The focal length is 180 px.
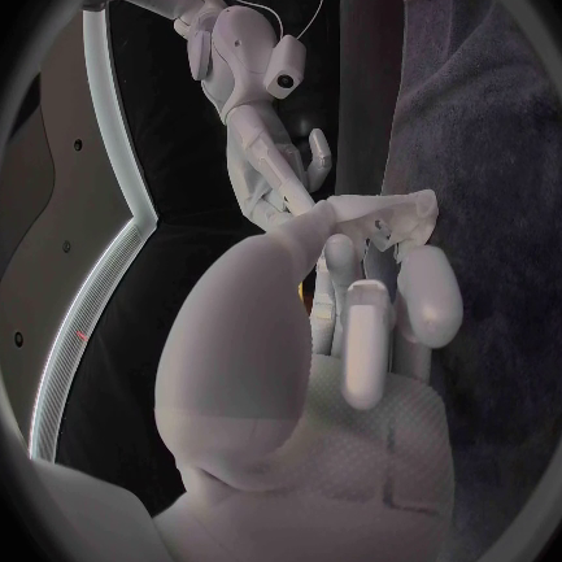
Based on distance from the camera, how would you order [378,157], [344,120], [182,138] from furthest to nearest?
[182,138] > [344,120] > [378,157]

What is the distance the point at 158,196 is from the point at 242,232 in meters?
0.81

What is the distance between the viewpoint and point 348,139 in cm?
32.9

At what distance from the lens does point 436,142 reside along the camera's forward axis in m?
0.08

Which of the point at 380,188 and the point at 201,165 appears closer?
the point at 380,188

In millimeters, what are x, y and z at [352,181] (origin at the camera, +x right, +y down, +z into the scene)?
(149, -169, 330)

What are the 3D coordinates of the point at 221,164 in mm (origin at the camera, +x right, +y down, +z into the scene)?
(-384, -583, 988)

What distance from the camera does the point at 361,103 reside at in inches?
8.63

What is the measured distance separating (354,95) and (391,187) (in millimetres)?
219

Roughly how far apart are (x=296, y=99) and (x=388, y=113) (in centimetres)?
65.5

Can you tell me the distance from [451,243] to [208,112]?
3.641ft

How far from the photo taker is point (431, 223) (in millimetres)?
97

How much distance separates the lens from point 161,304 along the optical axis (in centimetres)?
91.8

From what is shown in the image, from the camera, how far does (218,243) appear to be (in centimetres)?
118.0

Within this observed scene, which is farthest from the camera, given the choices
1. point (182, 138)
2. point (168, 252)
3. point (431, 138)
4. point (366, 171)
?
point (168, 252)

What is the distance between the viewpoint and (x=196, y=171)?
1038 millimetres

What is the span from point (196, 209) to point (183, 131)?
0.51m

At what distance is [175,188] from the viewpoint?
1.15m

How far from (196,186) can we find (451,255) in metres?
1.37

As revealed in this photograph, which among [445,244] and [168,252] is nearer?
[445,244]

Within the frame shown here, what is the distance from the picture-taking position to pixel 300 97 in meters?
0.59

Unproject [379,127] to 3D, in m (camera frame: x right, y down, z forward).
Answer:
(0.126, -0.159, 0.172)

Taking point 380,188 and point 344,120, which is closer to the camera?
point 380,188
